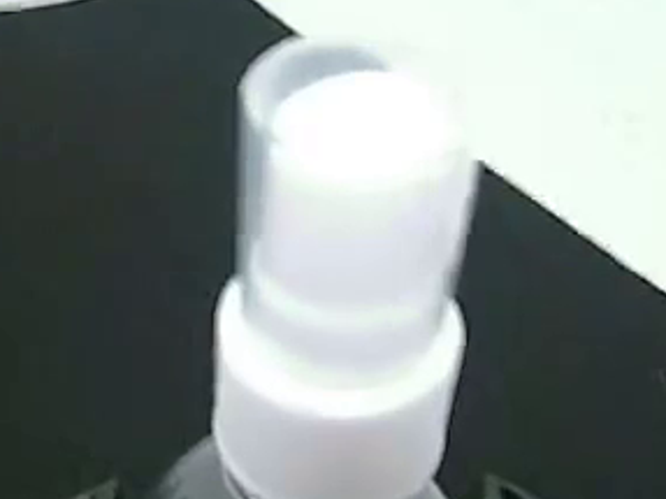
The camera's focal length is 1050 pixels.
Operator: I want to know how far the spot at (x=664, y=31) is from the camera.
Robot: 362 mm
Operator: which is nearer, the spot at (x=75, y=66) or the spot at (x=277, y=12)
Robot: The spot at (x=75, y=66)
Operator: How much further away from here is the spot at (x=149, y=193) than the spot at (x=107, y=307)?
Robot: 45 mm
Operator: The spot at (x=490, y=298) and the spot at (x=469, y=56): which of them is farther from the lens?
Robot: The spot at (x=469, y=56)
